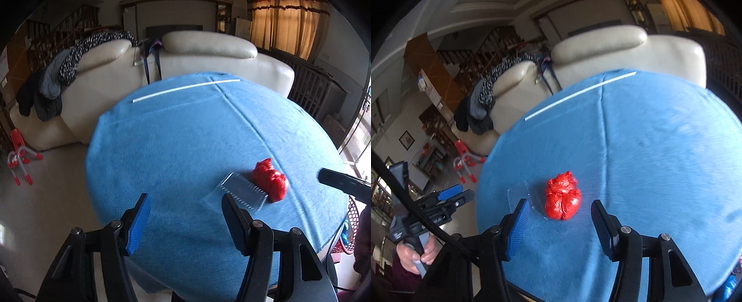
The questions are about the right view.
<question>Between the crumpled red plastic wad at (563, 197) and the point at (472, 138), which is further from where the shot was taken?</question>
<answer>point at (472, 138)</answer>
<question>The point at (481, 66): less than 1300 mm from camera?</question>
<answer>No.</answer>
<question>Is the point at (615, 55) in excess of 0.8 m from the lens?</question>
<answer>No.</answer>
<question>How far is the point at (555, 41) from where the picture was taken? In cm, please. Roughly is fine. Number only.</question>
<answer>320</answer>
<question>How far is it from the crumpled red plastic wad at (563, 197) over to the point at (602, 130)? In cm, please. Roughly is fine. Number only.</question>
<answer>20</answer>
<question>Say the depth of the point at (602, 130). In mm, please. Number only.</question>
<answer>328</answer>
